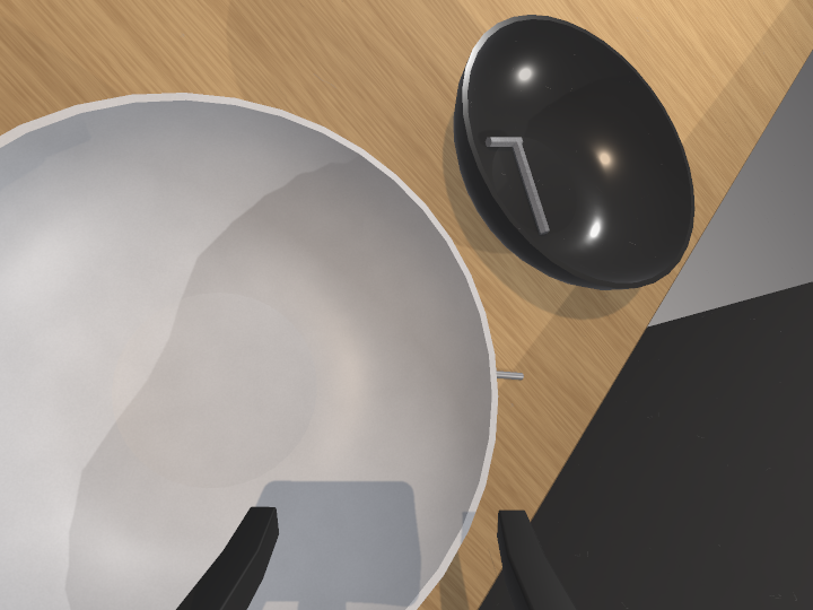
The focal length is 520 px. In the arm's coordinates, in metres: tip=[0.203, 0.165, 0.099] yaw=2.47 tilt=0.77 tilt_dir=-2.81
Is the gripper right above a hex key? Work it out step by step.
Hex key: at (525, 176)
Going straight down, the gripper lands at: (308, 504)
Offset right in the image ≈ 0.122 m
Offset up in the image ≈ 0.182 m
Image right, in the arm's axes = (cos(yaw), sin(yaw)) = (cos(2.47), sin(2.47)) = (-0.783, 0.622)
Image up, in the arm's axes = (-sin(yaw), cos(yaw)) = (-0.622, -0.783)
Move = offset right * image right + offset up * image up = 0.122 * (-0.783, 0.622) + 0.182 * (-0.622, -0.783) = (-0.209, -0.067) m
Target = tip + move = (0.203, 0.165) + (-0.209, -0.067) = (-0.006, 0.098) m
Length of the move = sqrt((-0.209)^2 + (-0.067)^2) = 0.219 m
Lined up (within 0.02 m)? 0.219 >= 0.02, so no
